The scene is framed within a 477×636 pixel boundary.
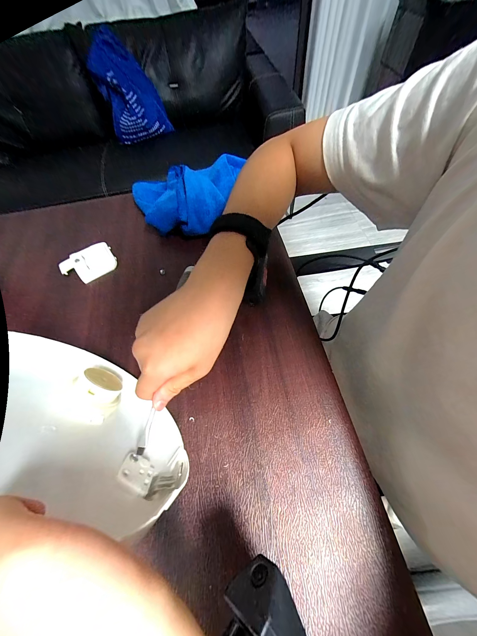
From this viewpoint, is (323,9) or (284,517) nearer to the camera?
(284,517)

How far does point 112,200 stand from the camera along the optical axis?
18.79 inches

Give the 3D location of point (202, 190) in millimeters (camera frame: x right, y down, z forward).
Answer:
(-60, -210, 387)

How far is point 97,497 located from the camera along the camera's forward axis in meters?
0.160

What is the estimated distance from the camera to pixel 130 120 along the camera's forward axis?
1.090m

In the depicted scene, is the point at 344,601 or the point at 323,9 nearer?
the point at 344,601

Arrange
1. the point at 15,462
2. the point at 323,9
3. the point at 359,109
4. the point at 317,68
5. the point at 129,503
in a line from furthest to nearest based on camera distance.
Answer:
the point at 317,68 → the point at 323,9 → the point at 359,109 → the point at 129,503 → the point at 15,462

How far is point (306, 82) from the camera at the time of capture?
5.186 feet

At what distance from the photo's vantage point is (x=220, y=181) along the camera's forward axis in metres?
0.423

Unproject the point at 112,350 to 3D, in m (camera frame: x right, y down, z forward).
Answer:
(-0.170, 0.044, 0.317)

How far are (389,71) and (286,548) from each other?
240.7 cm

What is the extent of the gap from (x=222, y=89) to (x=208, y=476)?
170.4 centimetres

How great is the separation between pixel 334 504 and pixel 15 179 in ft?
6.386

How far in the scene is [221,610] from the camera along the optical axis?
189 millimetres

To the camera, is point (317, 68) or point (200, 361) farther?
point (317, 68)

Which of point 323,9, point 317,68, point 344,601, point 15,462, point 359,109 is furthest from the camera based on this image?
point 317,68

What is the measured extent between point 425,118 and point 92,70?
1479 mm

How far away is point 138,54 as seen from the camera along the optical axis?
997mm

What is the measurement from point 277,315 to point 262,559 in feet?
0.774

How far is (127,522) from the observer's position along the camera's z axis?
0.159 m

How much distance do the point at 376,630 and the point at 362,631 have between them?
0.43 inches

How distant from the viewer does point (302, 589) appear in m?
0.196

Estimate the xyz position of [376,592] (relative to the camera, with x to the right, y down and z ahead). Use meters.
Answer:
(0.113, 0.225, 0.192)
